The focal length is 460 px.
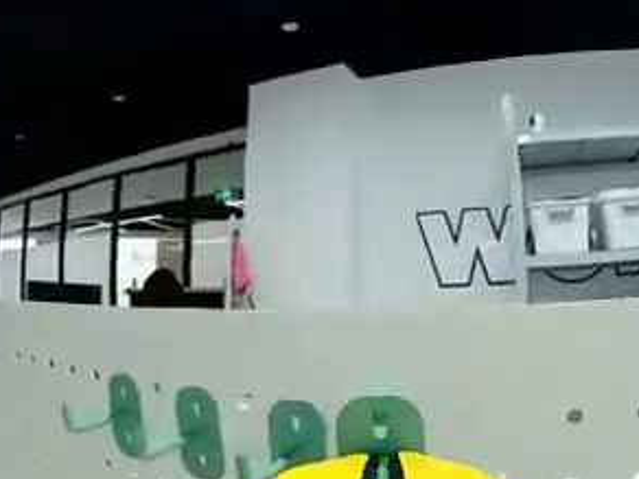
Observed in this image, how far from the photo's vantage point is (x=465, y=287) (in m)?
2.530

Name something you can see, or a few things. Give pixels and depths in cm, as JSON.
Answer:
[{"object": "green hook", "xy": [384, 425], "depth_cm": 12.1}]

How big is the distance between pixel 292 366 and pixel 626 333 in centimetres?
12.4

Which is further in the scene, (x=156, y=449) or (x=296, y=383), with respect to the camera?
(x=156, y=449)

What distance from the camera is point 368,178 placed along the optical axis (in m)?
2.845

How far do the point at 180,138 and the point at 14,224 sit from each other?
123.24 inches

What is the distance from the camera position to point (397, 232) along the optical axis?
2727 millimetres

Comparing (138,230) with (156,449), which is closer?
(156,449)

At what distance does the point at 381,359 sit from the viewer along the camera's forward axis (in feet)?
0.530

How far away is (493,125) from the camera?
2.555 meters

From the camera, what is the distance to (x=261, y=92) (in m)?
3.086

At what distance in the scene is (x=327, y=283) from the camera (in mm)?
2709

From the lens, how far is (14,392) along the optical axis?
0.276 meters

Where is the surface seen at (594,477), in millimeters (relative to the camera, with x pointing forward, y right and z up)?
(124, 92, -84)

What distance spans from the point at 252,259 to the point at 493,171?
61.73 inches

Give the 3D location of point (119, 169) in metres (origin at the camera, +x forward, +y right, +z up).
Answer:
(4.338, -2.033, 0.694)

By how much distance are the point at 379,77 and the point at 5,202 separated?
17.012ft
